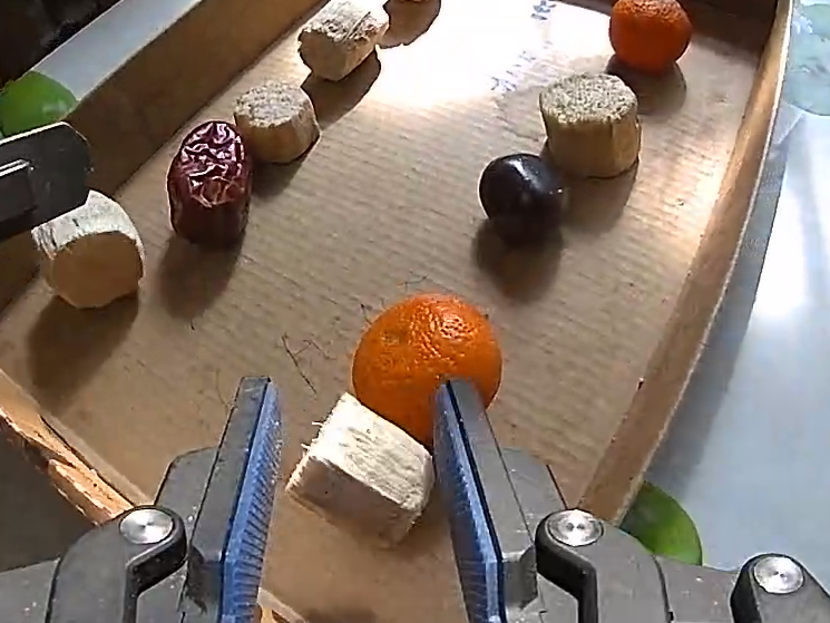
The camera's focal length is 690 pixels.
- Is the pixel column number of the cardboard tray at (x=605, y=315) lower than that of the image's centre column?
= no
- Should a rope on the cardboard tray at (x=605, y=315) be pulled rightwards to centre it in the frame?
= no
